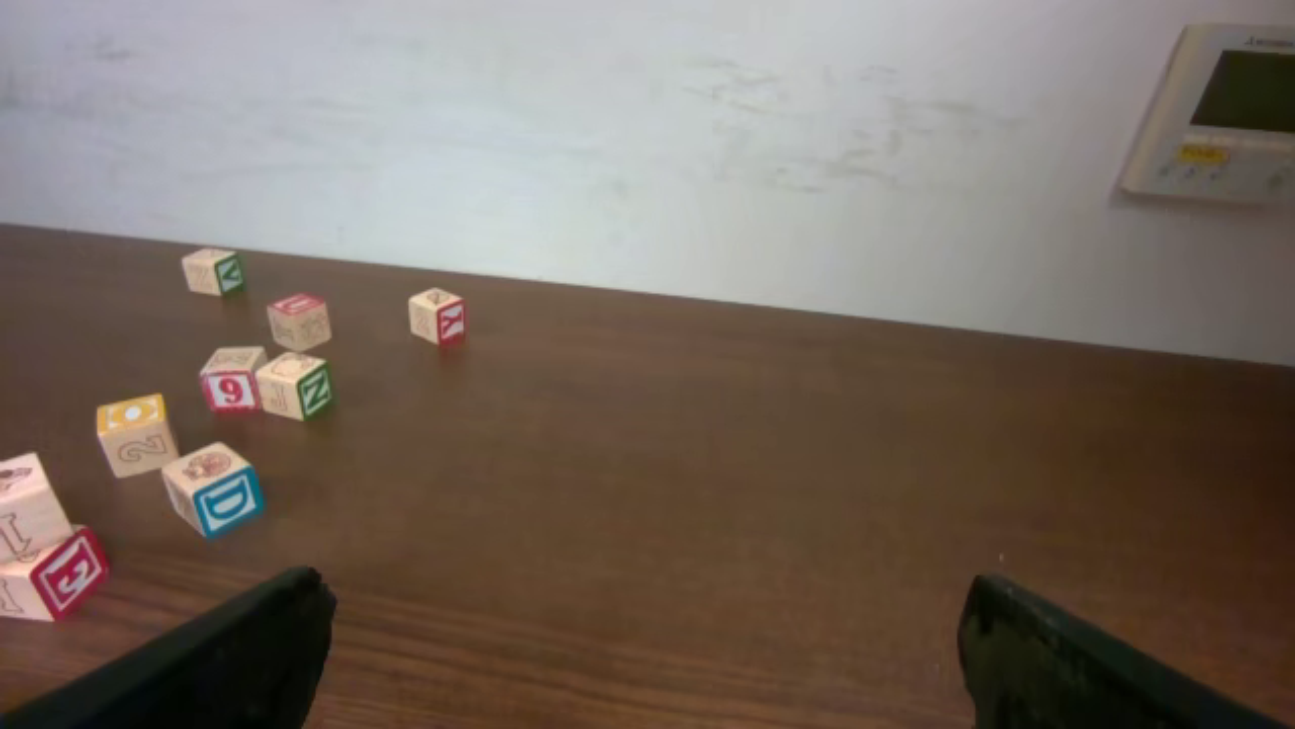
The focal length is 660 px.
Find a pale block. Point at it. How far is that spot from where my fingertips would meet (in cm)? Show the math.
Where the fingertips would meet: at (640, 603), depth ≈ 9.5 cm
Pale block: at (136, 436), depth ≈ 35.3 cm
Ahead = object depth - fingertip depth = 35.3 - 9.5 = 25.8 cm
Right of the fingertips ≈ -27.4 cm
Down from the fingertips ≈ 0.5 cm
Straight-line distance = √(ahead² + right² + down²) = √(25.8² + (-27.4)² + 0.5²) = 37.6 cm
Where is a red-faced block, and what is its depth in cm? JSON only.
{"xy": [51, 578], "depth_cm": 27.1}
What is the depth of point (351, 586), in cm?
30.3
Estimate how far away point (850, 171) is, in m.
0.558
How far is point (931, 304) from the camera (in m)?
0.609
